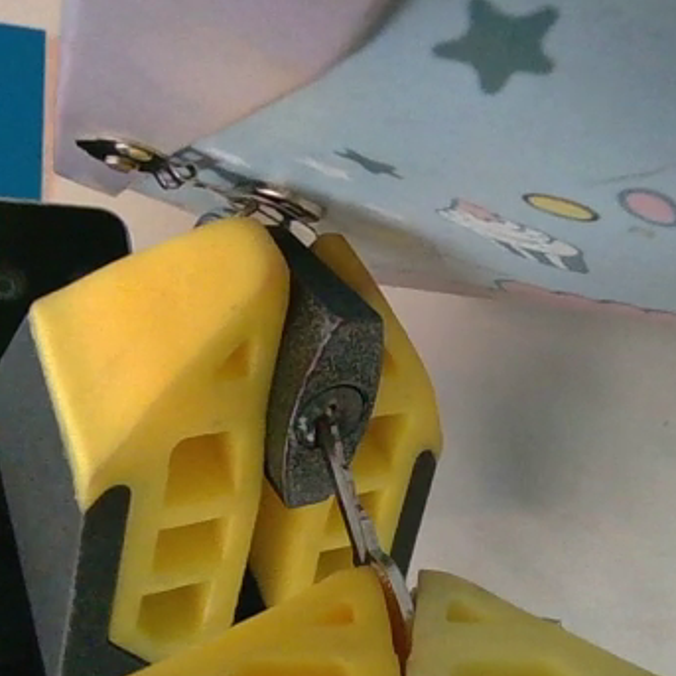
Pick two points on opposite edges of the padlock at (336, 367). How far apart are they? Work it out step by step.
Real size ≈ 1.4 cm
Opposite edges: (275, 367), (382, 368)
Size in the image = √((382 − 275)² + (368 − 367)²) = 107 px
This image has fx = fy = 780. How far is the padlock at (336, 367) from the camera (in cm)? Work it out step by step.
Depth = focal length × real size / size in the image = 780 × 1.4 / 107 = 10.2 cm
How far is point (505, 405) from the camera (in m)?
0.204
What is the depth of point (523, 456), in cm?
19.6
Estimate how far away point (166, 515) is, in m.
0.103
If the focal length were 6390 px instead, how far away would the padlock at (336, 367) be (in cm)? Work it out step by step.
Depth = focal length × real size / size in the image = 6390 × 1.4 / 107 = 83.6 cm
